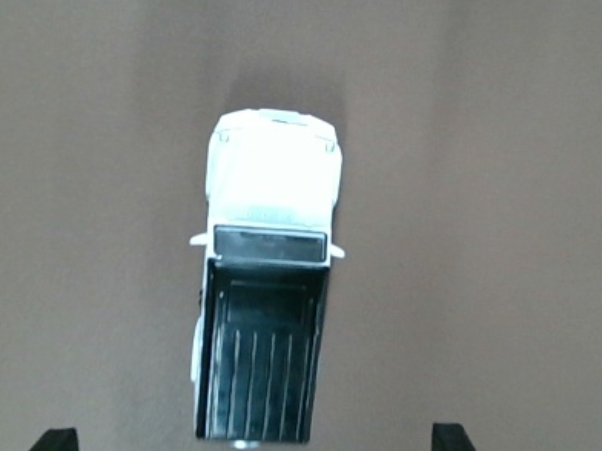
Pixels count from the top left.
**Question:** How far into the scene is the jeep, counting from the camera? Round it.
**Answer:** It's roughly 21 centimetres from the lens.

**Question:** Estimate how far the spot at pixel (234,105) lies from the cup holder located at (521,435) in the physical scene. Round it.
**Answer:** I can't see the cup holder here.

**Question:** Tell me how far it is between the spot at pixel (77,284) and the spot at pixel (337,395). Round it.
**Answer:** It's about 13 centimetres.

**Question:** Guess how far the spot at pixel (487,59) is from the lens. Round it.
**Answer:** About 25 centimetres.

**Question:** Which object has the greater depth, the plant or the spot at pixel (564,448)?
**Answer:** I don't see the plant anywhere in the frame.

